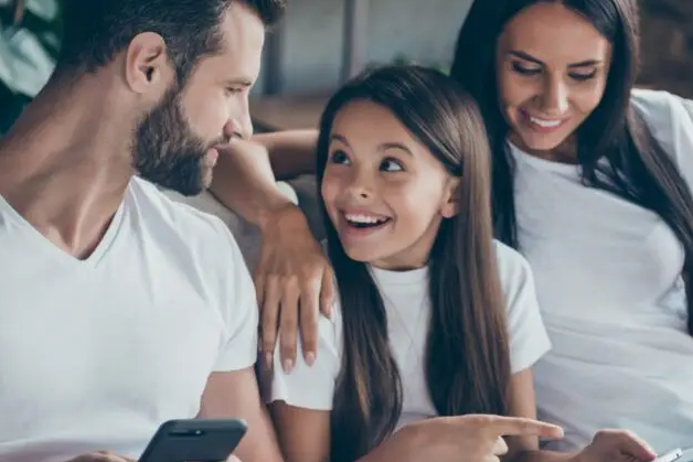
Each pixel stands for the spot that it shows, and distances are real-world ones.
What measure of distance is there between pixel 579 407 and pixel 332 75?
2.09 metres

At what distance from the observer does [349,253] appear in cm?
160

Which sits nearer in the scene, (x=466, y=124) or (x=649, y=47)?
(x=466, y=124)

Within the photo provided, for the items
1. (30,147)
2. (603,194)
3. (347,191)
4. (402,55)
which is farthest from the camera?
(402,55)

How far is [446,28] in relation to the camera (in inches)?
154

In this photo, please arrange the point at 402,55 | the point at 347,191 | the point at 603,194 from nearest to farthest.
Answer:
1. the point at 347,191
2. the point at 603,194
3. the point at 402,55

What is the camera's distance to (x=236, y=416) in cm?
144

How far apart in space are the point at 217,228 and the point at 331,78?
7.71 ft

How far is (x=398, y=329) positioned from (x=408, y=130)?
0.25 metres

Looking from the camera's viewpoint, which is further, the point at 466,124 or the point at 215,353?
the point at 466,124

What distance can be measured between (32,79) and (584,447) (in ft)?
4.80

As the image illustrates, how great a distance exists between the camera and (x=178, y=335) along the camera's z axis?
4.43ft

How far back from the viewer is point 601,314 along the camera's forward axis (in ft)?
6.10

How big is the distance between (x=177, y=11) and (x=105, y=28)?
0.08 m

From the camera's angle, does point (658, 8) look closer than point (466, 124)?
No

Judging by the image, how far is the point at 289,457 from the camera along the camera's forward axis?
5.05ft

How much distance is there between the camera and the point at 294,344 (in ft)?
4.93

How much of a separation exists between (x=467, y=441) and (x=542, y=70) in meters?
0.62

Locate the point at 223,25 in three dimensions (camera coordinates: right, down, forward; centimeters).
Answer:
(-13, -22, 135)

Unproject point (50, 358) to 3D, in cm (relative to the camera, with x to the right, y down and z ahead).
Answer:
(-29, 13, 127)

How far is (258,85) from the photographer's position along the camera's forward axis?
142 inches

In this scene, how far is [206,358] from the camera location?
1383 mm

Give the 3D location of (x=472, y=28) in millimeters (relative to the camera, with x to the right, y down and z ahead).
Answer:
(184, -297, 1892)
